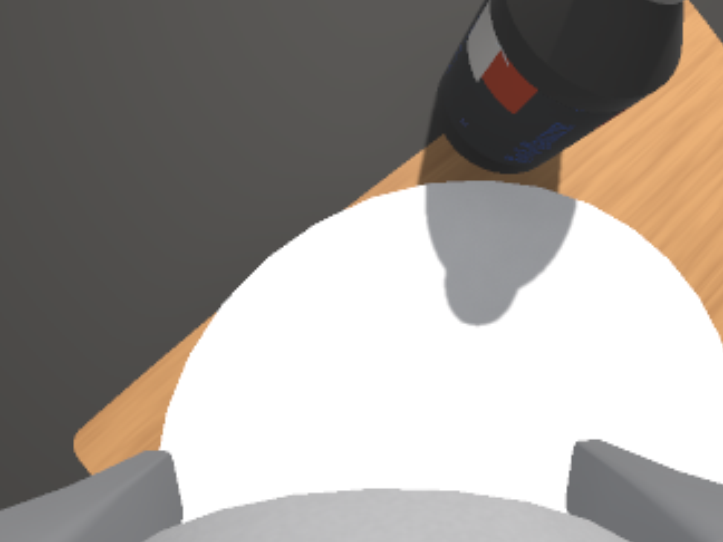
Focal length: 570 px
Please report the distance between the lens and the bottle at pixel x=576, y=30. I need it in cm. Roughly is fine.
~13 cm

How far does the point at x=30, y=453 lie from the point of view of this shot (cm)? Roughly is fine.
~21 cm

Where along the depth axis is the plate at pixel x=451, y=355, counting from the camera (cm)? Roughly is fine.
~23 cm

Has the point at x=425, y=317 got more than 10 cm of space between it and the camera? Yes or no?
yes

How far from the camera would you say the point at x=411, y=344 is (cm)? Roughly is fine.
~23 cm

